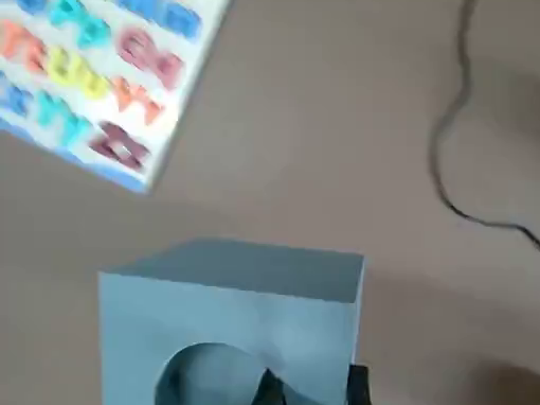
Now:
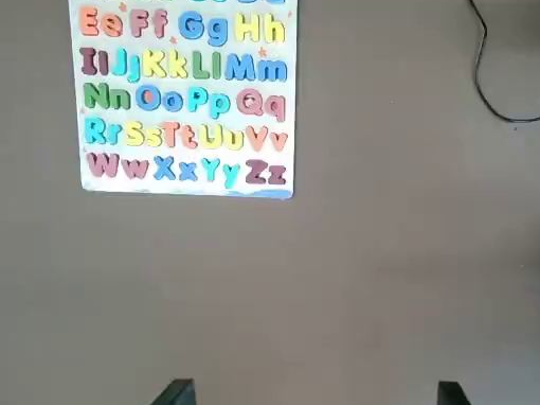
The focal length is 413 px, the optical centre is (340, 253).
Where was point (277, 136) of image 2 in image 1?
[154, 105]
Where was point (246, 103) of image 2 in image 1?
[128, 46]
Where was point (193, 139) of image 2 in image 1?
[38, 59]
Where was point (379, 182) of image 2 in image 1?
[263, 221]
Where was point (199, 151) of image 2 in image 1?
[41, 79]
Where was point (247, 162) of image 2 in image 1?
[100, 122]
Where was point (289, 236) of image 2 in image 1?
[119, 242]
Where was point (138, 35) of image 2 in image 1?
out of view
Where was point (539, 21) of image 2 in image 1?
[535, 108]
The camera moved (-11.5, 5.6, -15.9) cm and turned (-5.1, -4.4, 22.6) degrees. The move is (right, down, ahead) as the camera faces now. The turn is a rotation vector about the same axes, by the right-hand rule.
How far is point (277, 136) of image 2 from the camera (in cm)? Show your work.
Same point in image 1: (154, 105)
Lens distortion: small
With the camera's turn undone = (154, 105) rotated by (5.1, 4.4, -22.6) degrees = (137, 147)
Disparity in x = 137 - 277 = -140 px
Pixels from centre = 137 - 340 = -203 px
Depth = (focal length * move right - pixels from centre * move ahead) / disparity = (413 * (-11.5) - (-203) * (-15.9)) / (-140) = (-4749.5 - 3227.7) / (-140) = -7977.2 / (-140) = 57.0 cm
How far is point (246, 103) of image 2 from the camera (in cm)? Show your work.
Same point in image 1: (128, 46)
Lens distortion: small
With the camera's turn undone = (128, 46) rotated by (5.1, 4.4, -22.6) degrees = (90, 102)
Disparity in x = 90 - 246 = -156 px
Pixels from centre = 90 - 340 = -250 px
Depth = (focal length * move right - pixels from centre * move ahead) / disparity = (413 * (-11.5) - (-250) * (-15.9)) / (-156) = (-4749.5 - 3975) / (-156) = -8724.5 / (-156) = 55.9 cm
